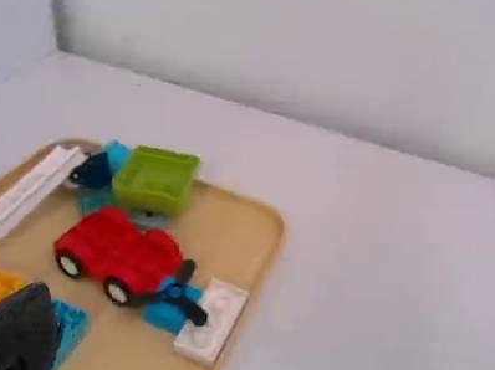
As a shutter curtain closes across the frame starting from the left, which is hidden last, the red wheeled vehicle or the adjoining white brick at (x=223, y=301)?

the adjoining white brick

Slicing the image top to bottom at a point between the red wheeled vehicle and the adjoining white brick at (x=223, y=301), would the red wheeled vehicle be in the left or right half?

left

